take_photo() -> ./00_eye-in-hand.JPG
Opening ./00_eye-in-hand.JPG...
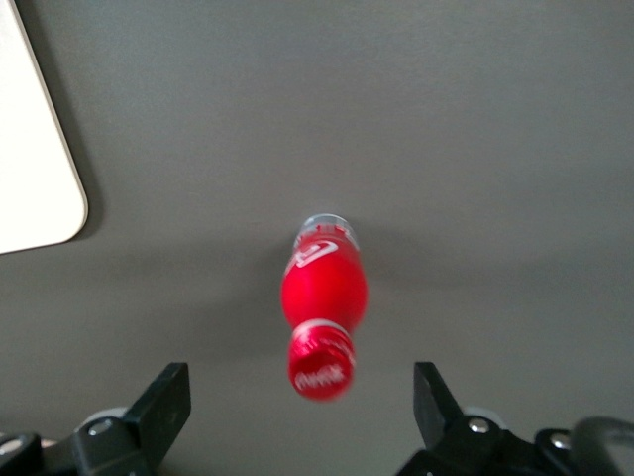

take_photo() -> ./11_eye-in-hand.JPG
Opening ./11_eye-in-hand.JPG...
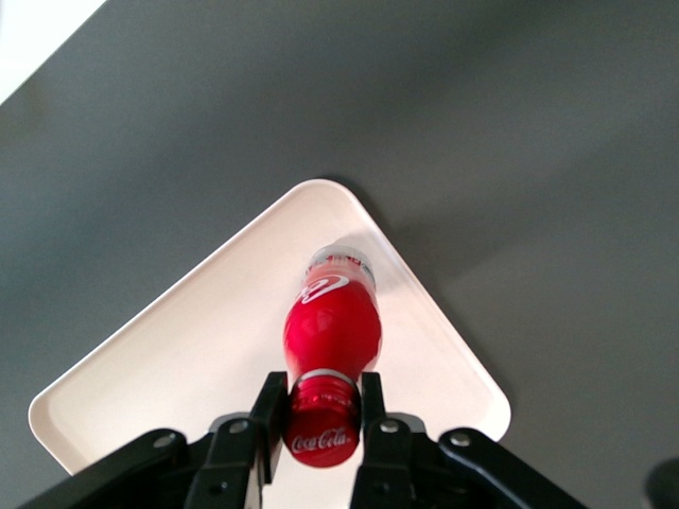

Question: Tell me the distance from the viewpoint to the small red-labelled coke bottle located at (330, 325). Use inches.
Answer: The depth is 7 in.

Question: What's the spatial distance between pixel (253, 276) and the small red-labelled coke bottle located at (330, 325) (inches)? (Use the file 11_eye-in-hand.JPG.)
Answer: They're about 6 in apart.

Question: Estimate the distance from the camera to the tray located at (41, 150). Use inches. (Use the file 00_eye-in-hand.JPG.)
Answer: Estimated at 12 in.

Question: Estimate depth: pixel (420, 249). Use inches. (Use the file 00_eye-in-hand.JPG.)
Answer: Somewhere near 12 in.

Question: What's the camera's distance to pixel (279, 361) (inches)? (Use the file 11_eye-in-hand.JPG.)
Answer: The depth is 13 in.

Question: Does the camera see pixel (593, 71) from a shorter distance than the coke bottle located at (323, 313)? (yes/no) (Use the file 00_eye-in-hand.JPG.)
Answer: no

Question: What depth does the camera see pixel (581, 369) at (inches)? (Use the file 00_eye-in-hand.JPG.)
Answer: 14 in or so.

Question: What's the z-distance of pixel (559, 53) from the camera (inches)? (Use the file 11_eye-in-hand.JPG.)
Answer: Estimated at 11 in.

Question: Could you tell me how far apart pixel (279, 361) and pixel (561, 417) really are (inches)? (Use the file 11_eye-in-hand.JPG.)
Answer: Around 9 in.

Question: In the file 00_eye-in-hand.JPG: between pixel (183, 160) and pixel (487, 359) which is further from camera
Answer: The more distant is pixel (487, 359).

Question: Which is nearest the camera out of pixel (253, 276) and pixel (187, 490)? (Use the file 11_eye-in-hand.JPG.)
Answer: Pretty sure it's pixel (187, 490).

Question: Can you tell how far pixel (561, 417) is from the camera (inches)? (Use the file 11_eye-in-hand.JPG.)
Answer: It's about 13 in away.

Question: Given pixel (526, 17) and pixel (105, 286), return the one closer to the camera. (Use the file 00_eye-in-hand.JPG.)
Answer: Should be pixel (526, 17).

